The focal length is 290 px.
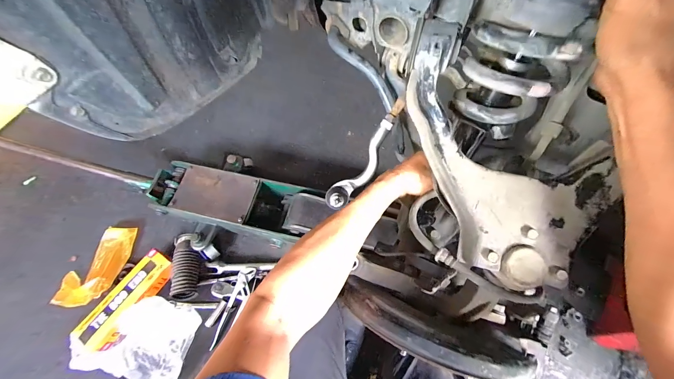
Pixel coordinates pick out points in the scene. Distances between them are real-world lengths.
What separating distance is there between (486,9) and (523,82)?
20.7 cm

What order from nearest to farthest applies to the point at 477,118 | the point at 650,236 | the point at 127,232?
the point at 650,236 < the point at 477,118 < the point at 127,232

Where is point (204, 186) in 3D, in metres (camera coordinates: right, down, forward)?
(-0.389, -0.008, 0.838)

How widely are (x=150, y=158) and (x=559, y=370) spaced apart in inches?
62.43

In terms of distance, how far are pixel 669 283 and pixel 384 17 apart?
545mm

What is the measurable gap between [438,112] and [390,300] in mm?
263

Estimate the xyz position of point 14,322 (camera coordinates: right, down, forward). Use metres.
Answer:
(-1.066, 0.442, 0.947)

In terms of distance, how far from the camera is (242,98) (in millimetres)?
1130

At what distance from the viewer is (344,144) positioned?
1.12 meters

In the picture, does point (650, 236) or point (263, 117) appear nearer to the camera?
point (650, 236)

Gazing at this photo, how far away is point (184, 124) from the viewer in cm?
101.8

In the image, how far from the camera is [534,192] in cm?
32.4

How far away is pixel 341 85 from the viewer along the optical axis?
1091 mm

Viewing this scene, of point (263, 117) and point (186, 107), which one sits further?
point (263, 117)

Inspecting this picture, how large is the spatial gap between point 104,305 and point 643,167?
1052 mm

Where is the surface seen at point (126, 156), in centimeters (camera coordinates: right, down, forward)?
(-81.0, -12.8, 110.2)

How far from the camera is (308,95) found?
1.14m

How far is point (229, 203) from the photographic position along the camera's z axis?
2.802 feet

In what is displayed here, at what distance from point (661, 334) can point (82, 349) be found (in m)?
1.07

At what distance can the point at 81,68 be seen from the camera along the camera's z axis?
0.989 ft

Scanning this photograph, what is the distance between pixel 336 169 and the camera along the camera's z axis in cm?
113.7

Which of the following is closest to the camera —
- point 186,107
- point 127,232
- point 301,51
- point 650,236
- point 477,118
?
point 650,236
